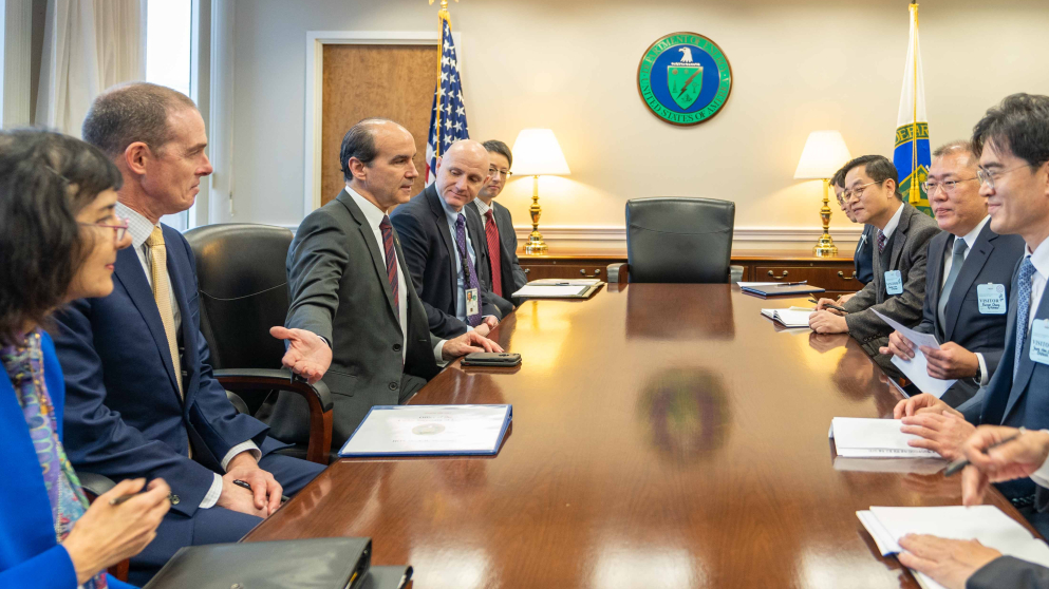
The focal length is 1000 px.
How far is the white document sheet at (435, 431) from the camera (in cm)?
197.2
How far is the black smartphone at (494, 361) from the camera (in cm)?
285.9
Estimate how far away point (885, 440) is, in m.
1.861
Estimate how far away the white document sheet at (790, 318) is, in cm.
381.8
